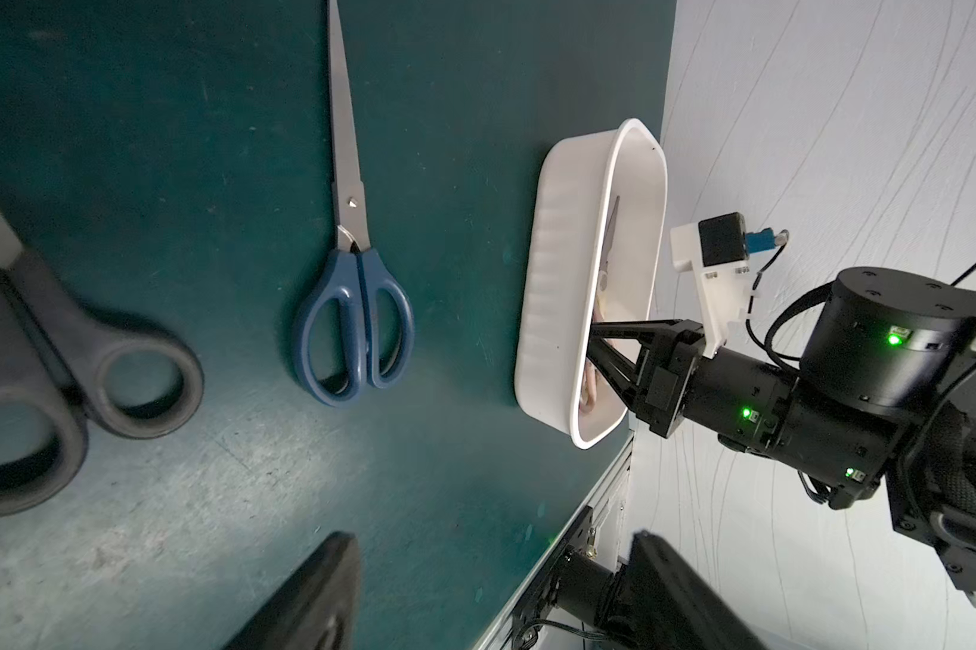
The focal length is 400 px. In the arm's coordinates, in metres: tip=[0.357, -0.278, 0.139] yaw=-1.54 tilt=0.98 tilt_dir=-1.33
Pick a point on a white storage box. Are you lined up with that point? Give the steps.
White storage box: pixel (599, 167)
Spot straight below the gripper: (242, 409)
Gap right in the image ≈ 0.228 m
Gap up in the image ≈ 0.097 m
Image right, in the arm's axes = (cos(yaw), sin(yaw)) = (cos(-1.54), sin(-1.54)) = (0.031, -1.000)
Image up, in the arm's axes = (-sin(yaw), cos(yaw)) = (1.000, 0.031)
Move = gap right · image right + gap up · image up = 0.228 · (0.031, -1.000) + 0.097 · (1.000, 0.031) = (0.104, -0.225) m
Target = tip + move = (0.357, -0.278) + (0.104, -0.225) = (0.461, -0.503) m
Distance to move = √(0.104² + (-0.225)²) = 0.248 m
Lined up (within 0.02 m)? 0.248 ≥ 0.02, so no
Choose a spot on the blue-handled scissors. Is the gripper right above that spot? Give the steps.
Blue-handled scissors: pixel (353, 279)
Spot straight below the gripper: (242, 409)
Gap right in the image ≈ 0.050 m
Gap up in the image ≈ 0.044 m
Image right, in the arm's axes = (cos(yaw), sin(yaw)) = (cos(-1.54), sin(-1.54)) = (0.031, -1.000)
Image up, in the arm's axes = (-sin(yaw), cos(yaw)) = (1.000, 0.031)
Move = gap right · image right + gap up · image up = 0.050 · (0.031, -1.000) + 0.044 · (1.000, 0.031) = (0.046, -0.049) m
Target = tip + move = (0.357, -0.278) + (0.046, -0.049) = (0.403, -0.327) m
Distance to move = √(0.046² + (-0.049)²) = 0.067 m
Lined up (within 0.02 m)? 0.067 ≥ 0.02, so no
